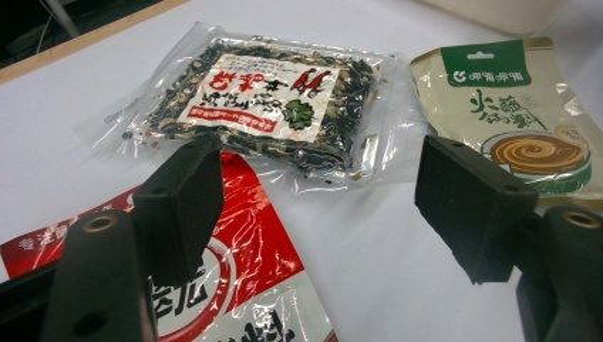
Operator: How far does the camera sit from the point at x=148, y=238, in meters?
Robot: 0.076 meters
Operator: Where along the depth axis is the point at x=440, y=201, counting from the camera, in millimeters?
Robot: 94 millimeters
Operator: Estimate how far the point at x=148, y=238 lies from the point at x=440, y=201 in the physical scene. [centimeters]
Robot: 8.3 centimeters
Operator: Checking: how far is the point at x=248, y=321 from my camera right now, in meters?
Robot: 0.168 meters
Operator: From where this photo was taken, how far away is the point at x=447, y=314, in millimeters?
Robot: 176 millimeters
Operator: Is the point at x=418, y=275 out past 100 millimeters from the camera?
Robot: Yep
